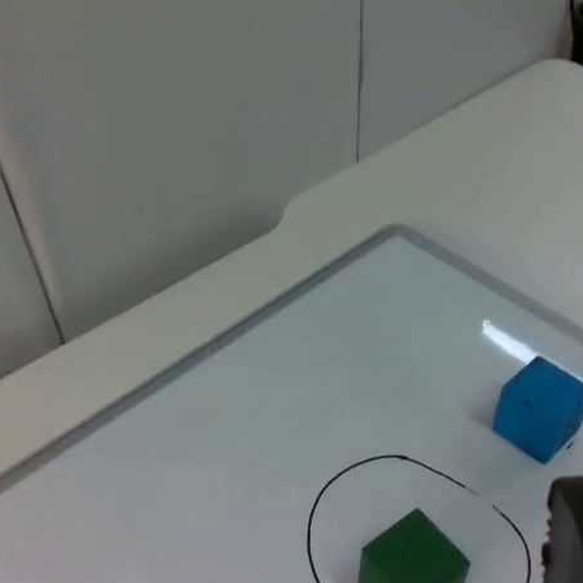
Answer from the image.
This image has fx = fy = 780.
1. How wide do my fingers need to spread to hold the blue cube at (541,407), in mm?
I'd estimate 63mm.
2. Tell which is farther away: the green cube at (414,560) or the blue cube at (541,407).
The blue cube is the farther one.
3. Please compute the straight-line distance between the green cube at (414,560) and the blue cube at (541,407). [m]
About 0.160m, straight-line.
